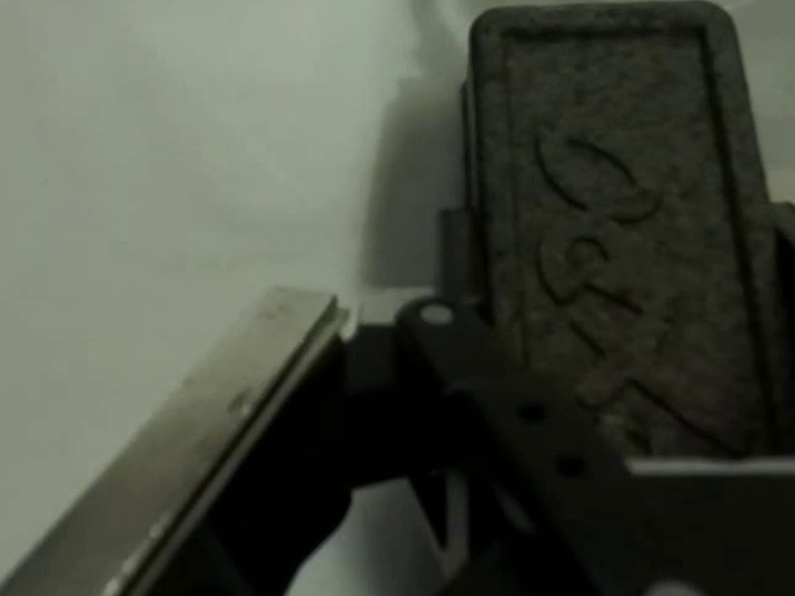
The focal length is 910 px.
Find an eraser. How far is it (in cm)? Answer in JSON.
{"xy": [621, 136], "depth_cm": 15.9}
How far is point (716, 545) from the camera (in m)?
0.085
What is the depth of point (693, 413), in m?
0.135
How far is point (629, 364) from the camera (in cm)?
13.9
